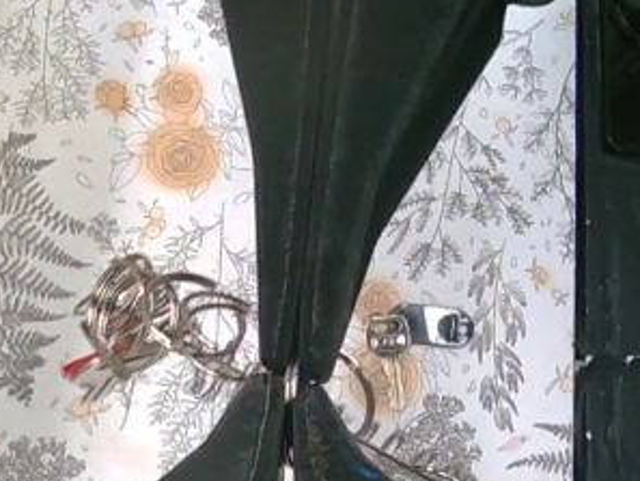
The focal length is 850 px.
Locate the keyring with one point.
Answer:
(136,337)

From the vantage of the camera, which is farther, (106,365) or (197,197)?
(197,197)

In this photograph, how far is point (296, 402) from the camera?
0.416 ft

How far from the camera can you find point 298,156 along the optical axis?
12.5cm

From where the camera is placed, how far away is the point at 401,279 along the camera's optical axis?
48.5 cm

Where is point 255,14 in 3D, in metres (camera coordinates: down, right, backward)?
(-0.030, -0.009, -0.115)

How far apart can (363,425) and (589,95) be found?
24.9 centimetres

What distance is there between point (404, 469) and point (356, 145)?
358 millimetres

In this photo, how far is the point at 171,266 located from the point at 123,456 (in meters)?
0.107

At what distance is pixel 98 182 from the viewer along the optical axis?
48.5cm

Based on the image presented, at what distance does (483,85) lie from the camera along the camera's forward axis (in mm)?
530

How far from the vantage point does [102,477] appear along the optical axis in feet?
1.421

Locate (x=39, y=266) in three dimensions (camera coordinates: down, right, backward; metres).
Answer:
(0.014, -0.156, -0.466)

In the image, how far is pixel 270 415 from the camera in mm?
119

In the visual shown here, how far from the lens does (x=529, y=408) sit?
46.8 cm

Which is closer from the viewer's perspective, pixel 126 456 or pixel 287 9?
pixel 287 9

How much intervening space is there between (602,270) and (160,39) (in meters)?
0.297
